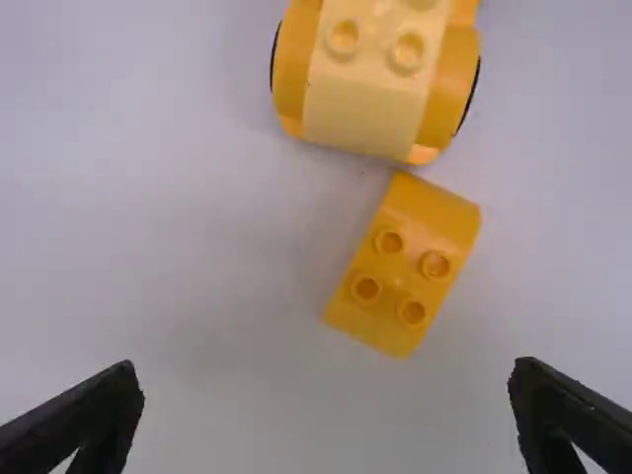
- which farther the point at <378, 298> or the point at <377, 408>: point at <377, 408>
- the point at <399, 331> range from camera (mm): 130
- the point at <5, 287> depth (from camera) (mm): 160
